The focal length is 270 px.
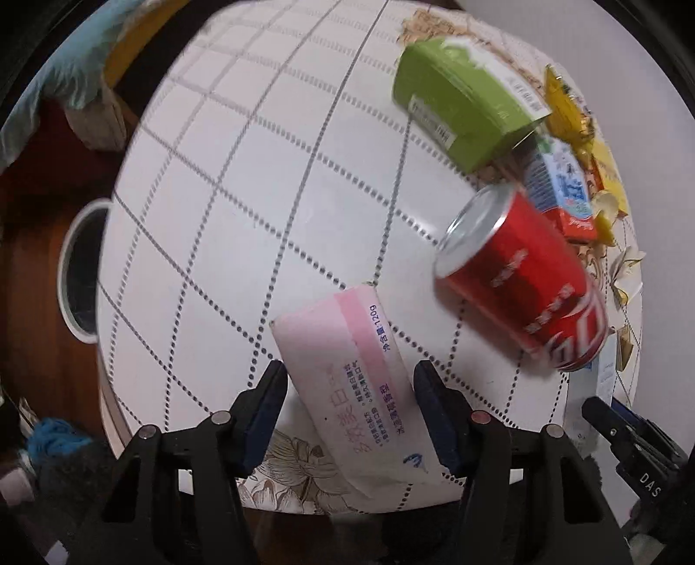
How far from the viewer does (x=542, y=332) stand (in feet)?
0.362

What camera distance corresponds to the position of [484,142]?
12.5 centimetres

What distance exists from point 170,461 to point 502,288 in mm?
141

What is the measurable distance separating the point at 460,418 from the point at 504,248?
2.82 inches

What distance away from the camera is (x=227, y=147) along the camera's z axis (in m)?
0.152

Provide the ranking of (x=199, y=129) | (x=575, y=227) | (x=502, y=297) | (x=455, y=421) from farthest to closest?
(x=199, y=129) > (x=575, y=227) > (x=502, y=297) > (x=455, y=421)

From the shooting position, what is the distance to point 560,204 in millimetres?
131

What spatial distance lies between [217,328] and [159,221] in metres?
0.089

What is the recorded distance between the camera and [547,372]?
15.9 centimetres

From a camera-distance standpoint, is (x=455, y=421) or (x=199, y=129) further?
(x=199, y=129)

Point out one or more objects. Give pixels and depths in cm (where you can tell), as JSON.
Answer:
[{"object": "bin", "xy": [78, 270]}, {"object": "pink box", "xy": [347, 383], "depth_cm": 10.7}]

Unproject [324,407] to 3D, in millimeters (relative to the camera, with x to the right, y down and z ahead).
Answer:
(-11, 47, 106)

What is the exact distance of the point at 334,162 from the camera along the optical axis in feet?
0.515

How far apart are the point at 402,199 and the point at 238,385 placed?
152 millimetres

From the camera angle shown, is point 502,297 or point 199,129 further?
point 199,129

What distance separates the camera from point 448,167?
0.532 feet

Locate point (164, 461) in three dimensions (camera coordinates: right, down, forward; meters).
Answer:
(-0.051, 0.045, 0.049)

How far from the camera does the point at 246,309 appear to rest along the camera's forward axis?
148 millimetres
